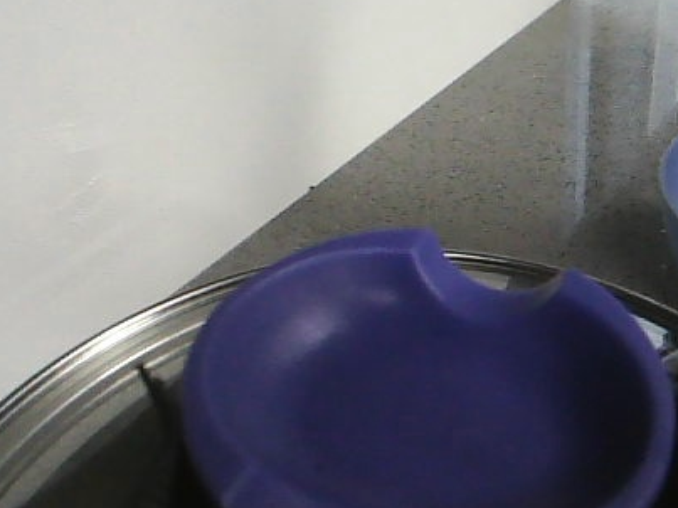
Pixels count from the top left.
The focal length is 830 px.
[INFO] fingertip distance (the blue dished knob near <428, 423>): 12mm
